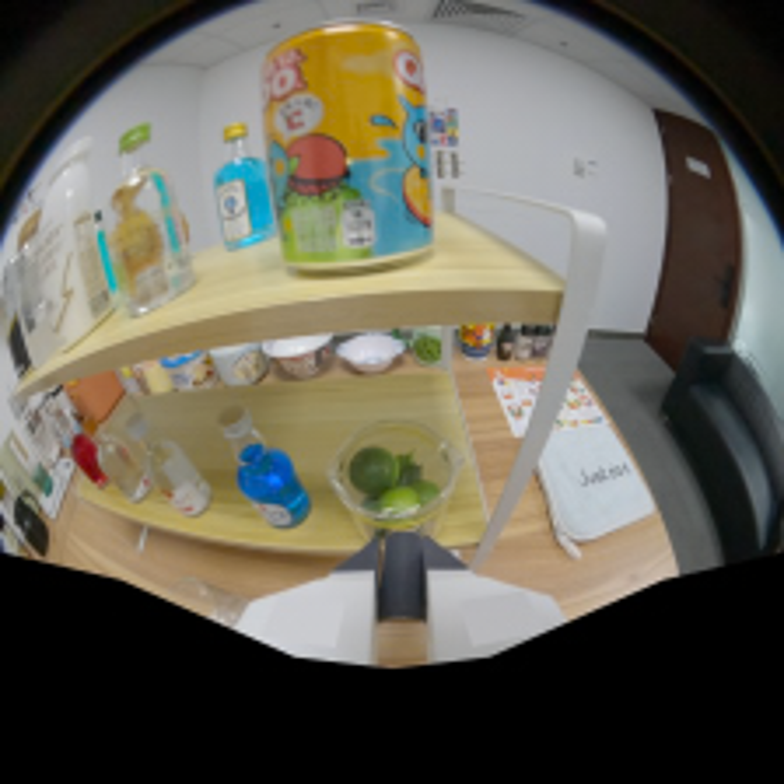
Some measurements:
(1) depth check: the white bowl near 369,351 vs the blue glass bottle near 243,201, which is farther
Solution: the white bowl
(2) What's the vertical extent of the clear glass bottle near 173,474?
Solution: 9.6 cm
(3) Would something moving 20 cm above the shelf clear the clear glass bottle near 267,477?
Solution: yes
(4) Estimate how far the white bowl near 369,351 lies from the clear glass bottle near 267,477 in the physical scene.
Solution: 45.5 cm
